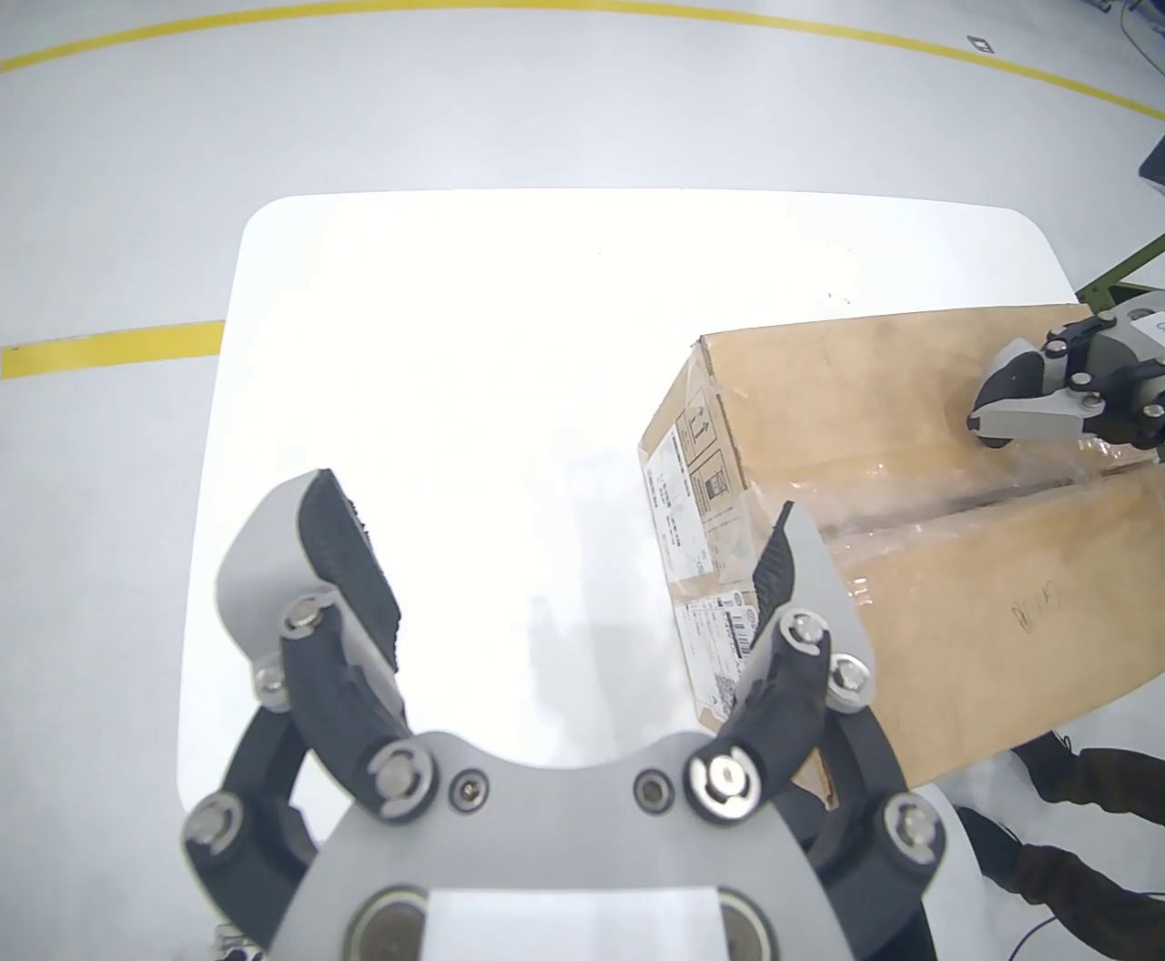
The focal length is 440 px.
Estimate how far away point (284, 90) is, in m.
1.295
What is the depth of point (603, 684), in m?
0.341
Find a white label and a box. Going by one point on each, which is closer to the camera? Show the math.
White label: pixel (685, 551), depth ≈ 31.3 cm
Box: pixel (948, 535), depth ≈ 22.1 cm
Comparison: 22.1 < 31.3
Closer: box
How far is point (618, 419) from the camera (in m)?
0.407
